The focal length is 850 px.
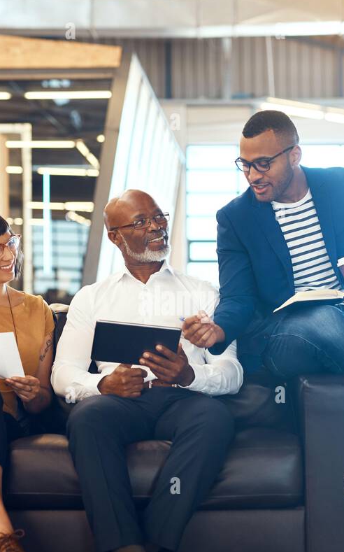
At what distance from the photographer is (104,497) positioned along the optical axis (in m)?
2.09

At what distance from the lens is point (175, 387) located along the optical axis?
255 cm

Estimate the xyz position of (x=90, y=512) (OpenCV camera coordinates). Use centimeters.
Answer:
(-21, 59, 210)

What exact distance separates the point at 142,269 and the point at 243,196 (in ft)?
1.35

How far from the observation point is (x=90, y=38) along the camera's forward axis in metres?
11.9

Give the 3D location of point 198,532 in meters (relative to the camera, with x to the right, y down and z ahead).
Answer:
(0.07, 0.70, 2.28)

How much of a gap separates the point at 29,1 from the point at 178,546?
8032mm

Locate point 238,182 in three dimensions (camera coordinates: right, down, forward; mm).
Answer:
(1098, -1533, 14080)

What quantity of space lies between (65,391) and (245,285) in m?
0.68

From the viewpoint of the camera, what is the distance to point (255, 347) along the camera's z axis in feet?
8.86

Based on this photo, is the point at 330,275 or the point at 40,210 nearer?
the point at 330,275

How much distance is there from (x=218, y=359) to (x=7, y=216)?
18.1 feet

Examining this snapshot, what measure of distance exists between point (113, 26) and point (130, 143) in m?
2.23

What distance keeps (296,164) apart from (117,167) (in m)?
4.33

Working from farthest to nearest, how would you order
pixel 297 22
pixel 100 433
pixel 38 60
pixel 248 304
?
pixel 297 22, pixel 38 60, pixel 248 304, pixel 100 433

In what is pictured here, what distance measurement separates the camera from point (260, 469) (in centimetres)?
229

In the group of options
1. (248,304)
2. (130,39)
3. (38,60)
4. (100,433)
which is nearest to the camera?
(100,433)

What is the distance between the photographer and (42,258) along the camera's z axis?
26.6ft

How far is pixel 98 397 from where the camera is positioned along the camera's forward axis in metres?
2.38

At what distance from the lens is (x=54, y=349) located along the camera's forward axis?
9.19 ft

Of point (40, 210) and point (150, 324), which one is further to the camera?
point (40, 210)

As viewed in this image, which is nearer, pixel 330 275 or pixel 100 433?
pixel 100 433

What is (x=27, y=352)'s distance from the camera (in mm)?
2644
